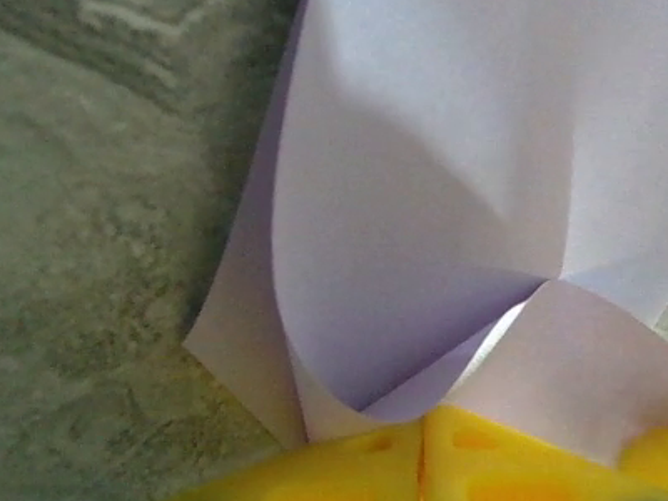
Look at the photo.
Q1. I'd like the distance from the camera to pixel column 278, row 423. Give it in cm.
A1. 7.5

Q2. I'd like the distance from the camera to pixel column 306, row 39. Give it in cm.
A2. 5.0

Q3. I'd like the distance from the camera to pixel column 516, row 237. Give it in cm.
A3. 8.3

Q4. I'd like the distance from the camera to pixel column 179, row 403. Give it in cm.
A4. 6.5

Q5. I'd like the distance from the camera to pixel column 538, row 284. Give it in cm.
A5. 9.3

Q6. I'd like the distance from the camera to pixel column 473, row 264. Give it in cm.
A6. 8.0

